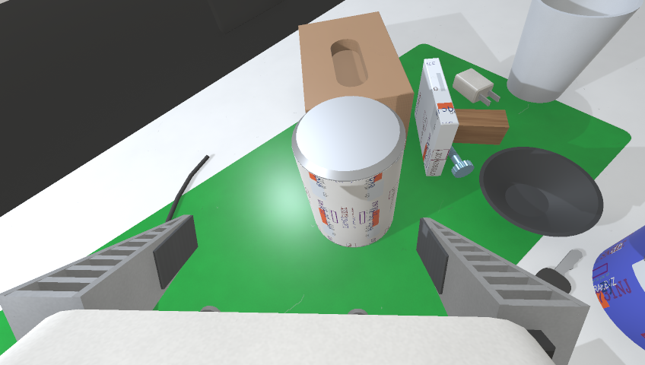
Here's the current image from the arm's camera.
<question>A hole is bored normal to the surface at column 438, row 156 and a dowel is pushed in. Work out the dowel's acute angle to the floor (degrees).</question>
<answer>0</answer>
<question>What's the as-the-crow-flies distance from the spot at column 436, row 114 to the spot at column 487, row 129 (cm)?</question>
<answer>8</answer>
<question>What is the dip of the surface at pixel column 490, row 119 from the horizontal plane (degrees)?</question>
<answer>0</answer>
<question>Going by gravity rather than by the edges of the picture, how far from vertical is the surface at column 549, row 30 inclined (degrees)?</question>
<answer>7</answer>
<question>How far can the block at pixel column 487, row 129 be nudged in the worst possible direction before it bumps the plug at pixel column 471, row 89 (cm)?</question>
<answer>3</answer>
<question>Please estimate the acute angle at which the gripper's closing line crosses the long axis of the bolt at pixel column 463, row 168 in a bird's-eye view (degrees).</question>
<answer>76</answer>
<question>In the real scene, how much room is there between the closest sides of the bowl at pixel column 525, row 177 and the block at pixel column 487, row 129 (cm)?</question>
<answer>2</answer>
